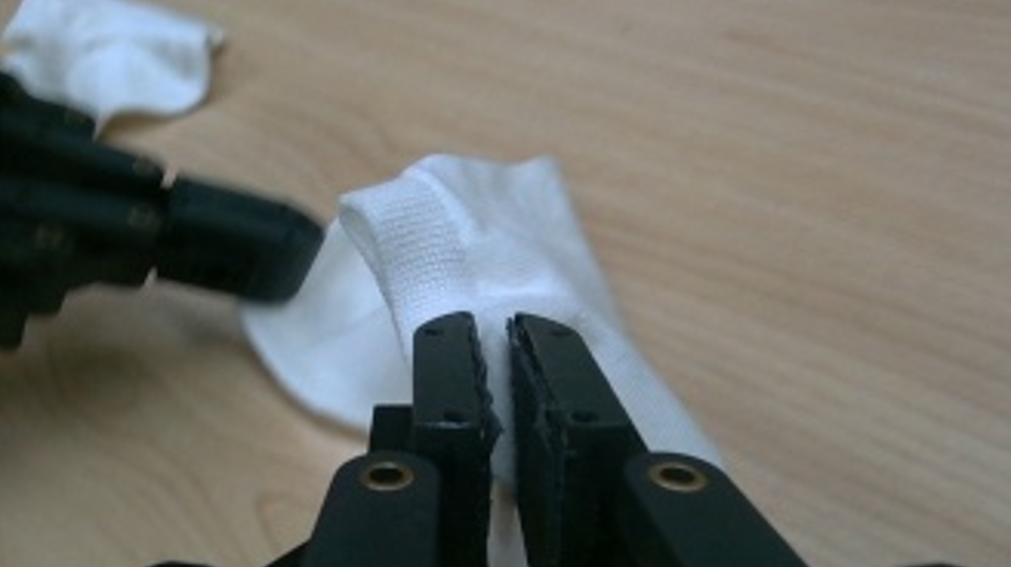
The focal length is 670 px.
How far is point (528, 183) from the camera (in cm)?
18.8
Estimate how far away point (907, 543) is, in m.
0.129
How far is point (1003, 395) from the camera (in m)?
0.143
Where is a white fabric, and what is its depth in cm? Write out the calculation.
Pixel: (109, 57)
Opposite edges: (6, 26), (205, 92)
Span in pixels = √((205 − 6)² + (92 − 26)²) = 210 px
Physical span ≈ 8.5 cm
Depth = focal length × physical span / span in pixels = 670 × 8.5 / 210 = 27.1 cm
